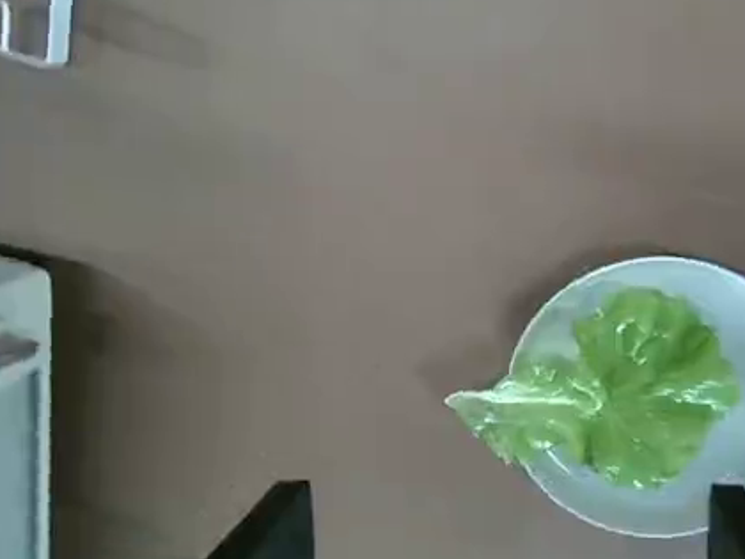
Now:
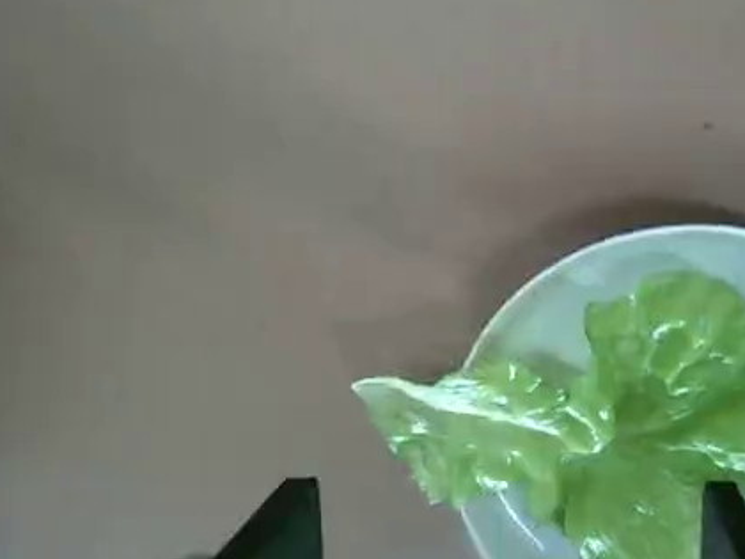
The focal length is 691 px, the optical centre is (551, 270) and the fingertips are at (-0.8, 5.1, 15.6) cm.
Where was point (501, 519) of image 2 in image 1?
[550, 465]
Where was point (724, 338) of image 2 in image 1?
[659, 323]
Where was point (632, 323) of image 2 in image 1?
[603, 326]
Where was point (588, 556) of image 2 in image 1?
[611, 477]
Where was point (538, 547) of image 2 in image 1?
[577, 479]
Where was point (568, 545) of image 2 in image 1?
[597, 474]
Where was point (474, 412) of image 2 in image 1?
[520, 400]
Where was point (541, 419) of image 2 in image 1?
[561, 396]
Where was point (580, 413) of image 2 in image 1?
[583, 386]
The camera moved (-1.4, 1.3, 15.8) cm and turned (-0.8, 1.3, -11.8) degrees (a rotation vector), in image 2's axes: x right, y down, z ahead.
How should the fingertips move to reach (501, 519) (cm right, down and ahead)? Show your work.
Match in image 1: (550, 465)
Lens distortion: small
With the camera's turn undone = (550, 465) rotated by (0.8, -1.3, 11.8) degrees = (496, 449)
Disparity in y = 449 - 519 = -70 px
Pixels from centre = 449 - 270 = 179 px
Depth = (focal length * move down - pixels from centre * move ahead) / disparity = (691 * 1.3 - 179 * 15.8) / (-70) = (898.3 - 2828.2) / (-70) = -1929.9 / (-70) = 27.6 cm
Right of the camera = (x - centre x) * depth / focal length = (501 - 551) * 27.6 / 691 = -2.0 cm
Down from the camera = (y - centre y) * depth / focal length = (519 - 270) * 27.6 / 691 = 9.9 cm
Offset = (right, down, depth) - fingertips = (-2.0, 9.9, 27.6) - (-0.8, 5.1, 15.6) = (-1.2, 4.8, 12.0) cm
Would the fingertips close on that exact spot? no
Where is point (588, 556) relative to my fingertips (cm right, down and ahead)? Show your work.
Match in image 1: (611, 477)
Lens distortion: small
With the camera's turn undone = (611, 477) rotated by (0.8, -1.3, 11.8) degrees = (553, 473)
Disparity in y = 473 - 556 = -83 px
Pixels from centre = 473 - 270 = 203 px
Depth = (focal length * move down - pixels from centre * move ahead) / disparity = (691 * 1.3 - 203 * 15.8) / (-83) = (898.3 - 3207.4) / (-83) = -2309.1 / (-83) = 27.8 cm
Right of the camera = (x - centre x) * depth / focal length = (588 - 551) * 27.8 / 691 = 1.5 cm
Down from the camera = (y - centre y) * depth / focal length = (556 - 270) * 27.8 / 691 = 11.5 cm
Offset = (right, down, depth) - fingertips = (1.5, 11.5, 27.8) - (-0.8, 5.1, 15.6) = (2.3, 6.4, 12.2) cm
Would the fingertips close on that exact spot? no
